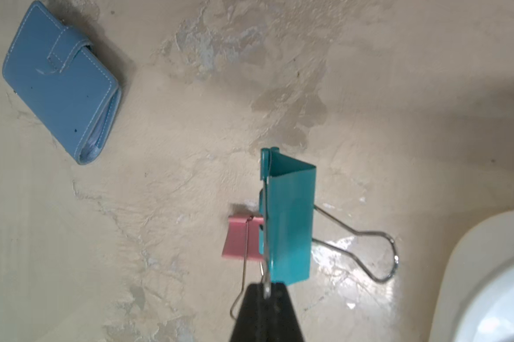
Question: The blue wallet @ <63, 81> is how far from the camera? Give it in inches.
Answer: Approximately 8 inches.

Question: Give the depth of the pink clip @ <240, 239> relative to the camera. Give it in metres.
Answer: Roughly 0.19 metres.

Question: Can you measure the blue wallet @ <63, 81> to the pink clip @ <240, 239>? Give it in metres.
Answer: Around 0.16 metres.

